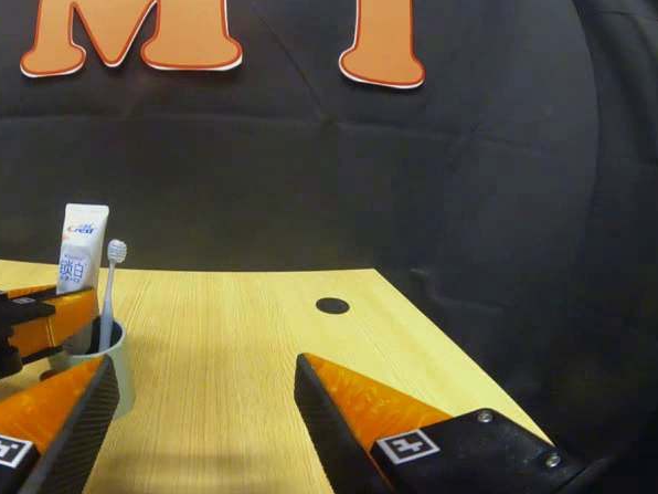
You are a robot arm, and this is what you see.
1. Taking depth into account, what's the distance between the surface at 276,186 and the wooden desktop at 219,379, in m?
0.352
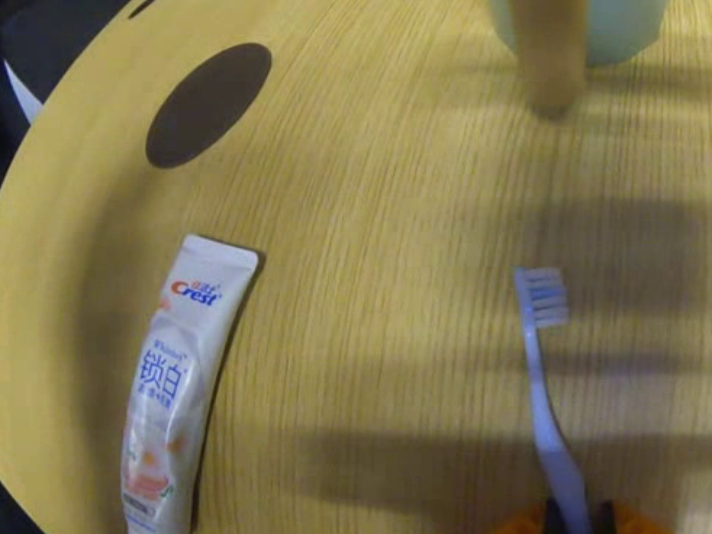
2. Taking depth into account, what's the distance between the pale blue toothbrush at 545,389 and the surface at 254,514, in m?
0.122
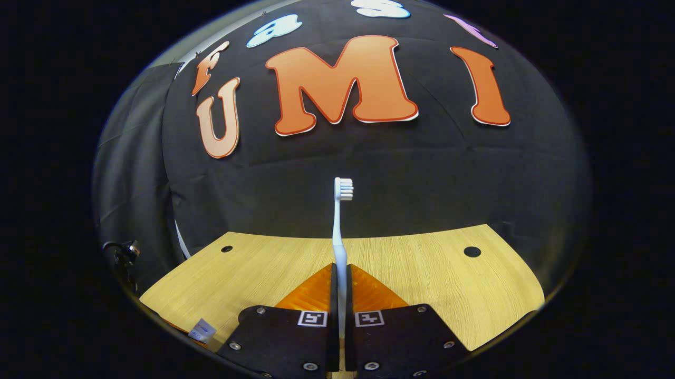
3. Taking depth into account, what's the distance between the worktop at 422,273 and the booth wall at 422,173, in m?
0.285
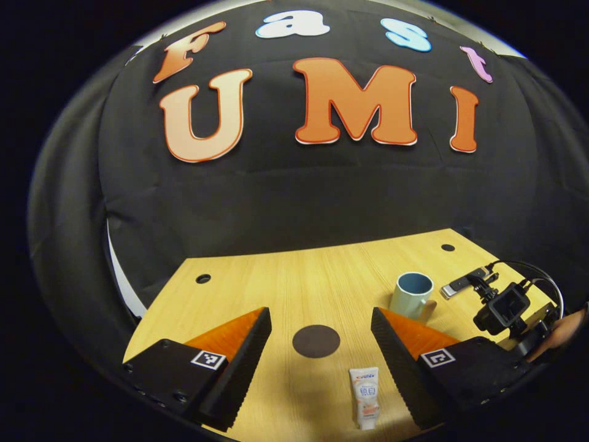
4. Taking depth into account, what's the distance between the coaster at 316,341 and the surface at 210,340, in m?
0.337
